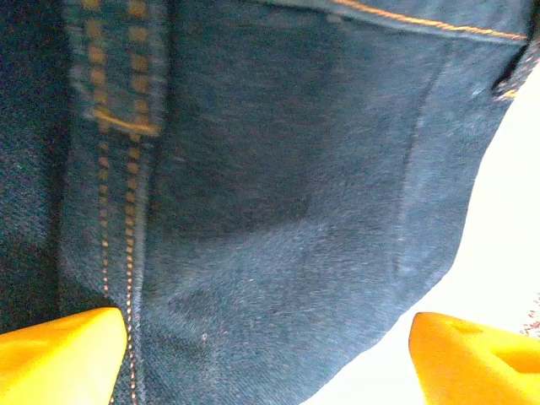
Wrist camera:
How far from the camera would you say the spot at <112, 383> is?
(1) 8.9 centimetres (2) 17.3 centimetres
(1)
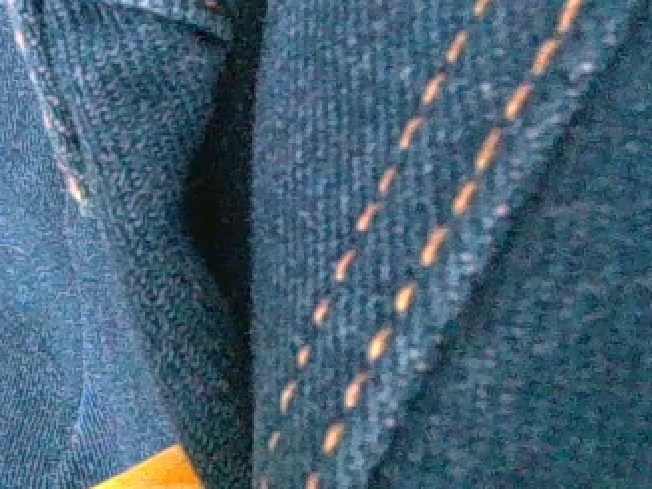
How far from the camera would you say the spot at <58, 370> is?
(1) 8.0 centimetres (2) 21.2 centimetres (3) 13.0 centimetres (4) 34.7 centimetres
(3)
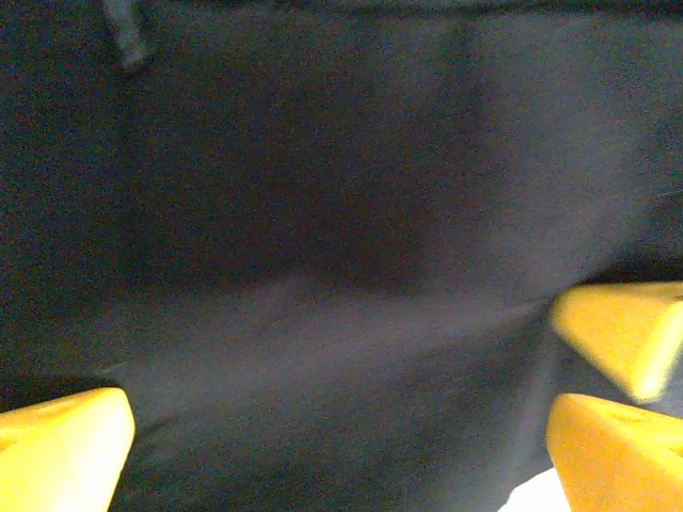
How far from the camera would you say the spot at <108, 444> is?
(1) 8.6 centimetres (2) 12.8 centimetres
(1)
